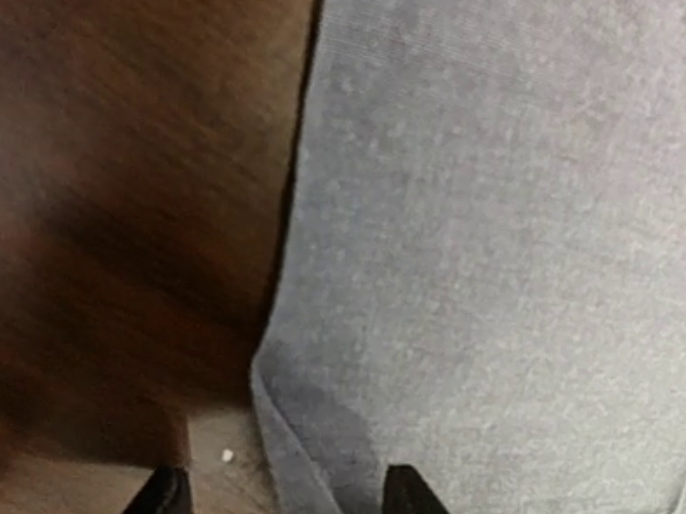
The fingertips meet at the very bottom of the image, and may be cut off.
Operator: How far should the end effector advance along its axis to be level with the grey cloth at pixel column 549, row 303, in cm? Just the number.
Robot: 1.8
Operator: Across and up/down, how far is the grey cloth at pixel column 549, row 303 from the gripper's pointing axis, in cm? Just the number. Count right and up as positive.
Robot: 4.8, 2.8
